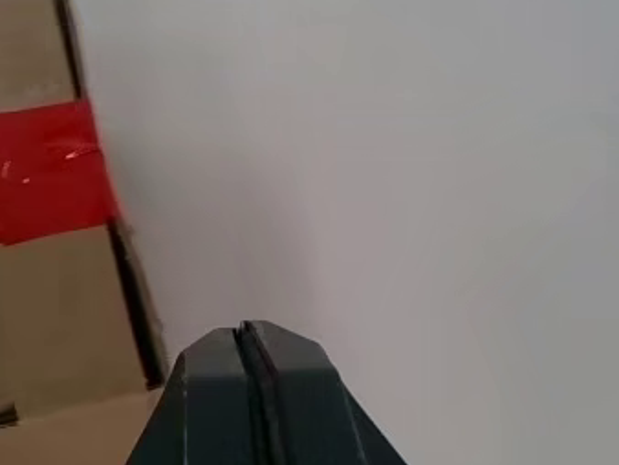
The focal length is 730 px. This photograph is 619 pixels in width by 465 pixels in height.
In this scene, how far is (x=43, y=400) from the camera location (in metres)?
0.131

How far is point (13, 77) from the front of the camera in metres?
0.189

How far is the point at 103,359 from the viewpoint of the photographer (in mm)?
138

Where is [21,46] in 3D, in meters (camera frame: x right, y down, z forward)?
(-0.081, -0.052, 0.198)

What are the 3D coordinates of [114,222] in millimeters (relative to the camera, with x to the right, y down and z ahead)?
(-45, -2, 162)

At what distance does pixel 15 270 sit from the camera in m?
0.149

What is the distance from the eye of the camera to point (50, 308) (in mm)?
144

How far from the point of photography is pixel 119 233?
16.1 centimetres

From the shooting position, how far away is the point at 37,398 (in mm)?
131

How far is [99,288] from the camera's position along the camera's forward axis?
0.149 metres

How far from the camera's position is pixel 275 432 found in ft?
0.217
